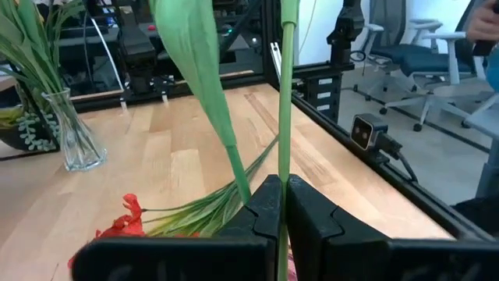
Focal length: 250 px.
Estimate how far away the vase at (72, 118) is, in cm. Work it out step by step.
Actual size ≈ 12.9 cm
Opposite edges: (64, 91), (89, 169)
Size in the image = √((89 − 64)² + (169 − 91)²) = 82 px
Distance from the camera = focal length × actual size ÷ size in the image = 250 × 12.9 ÷ 82 = 39.3 cm
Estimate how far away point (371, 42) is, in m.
2.620
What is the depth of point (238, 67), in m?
1.022
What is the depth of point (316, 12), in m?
3.036
